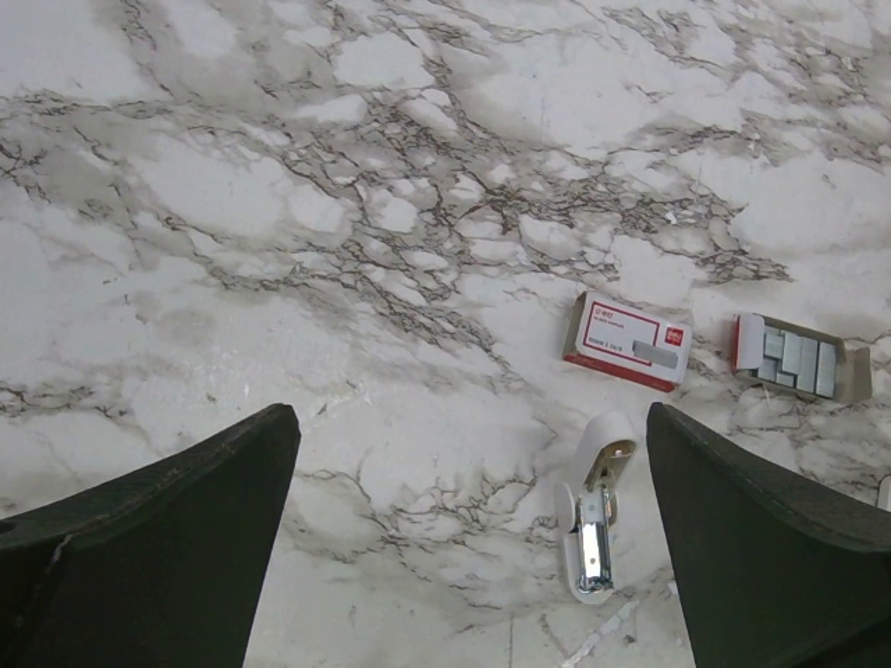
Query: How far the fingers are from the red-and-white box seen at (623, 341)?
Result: About 20.8cm from the red-and-white box.
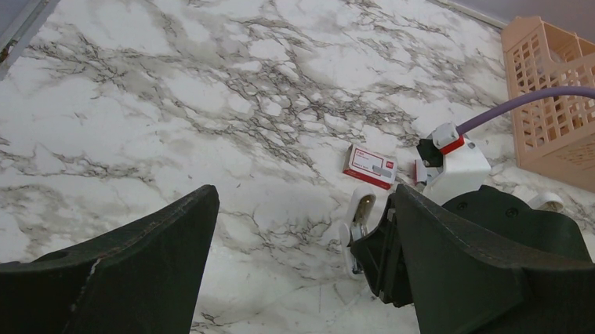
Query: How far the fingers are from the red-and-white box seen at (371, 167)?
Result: About 30.8cm from the red-and-white box.
